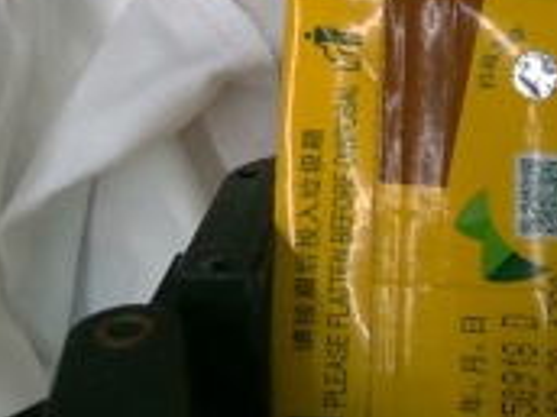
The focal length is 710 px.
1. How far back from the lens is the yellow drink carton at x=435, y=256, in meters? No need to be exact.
0.08 meters.
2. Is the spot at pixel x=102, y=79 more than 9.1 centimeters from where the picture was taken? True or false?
True.
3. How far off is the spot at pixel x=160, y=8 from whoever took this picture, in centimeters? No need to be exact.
18 centimeters.
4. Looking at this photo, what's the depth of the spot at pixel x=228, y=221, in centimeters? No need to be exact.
8 centimeters.
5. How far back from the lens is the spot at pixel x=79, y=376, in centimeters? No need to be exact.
6 centimeters.
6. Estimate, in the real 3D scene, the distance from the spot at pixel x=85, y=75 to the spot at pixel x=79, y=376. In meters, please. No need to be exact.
0.13 meters.
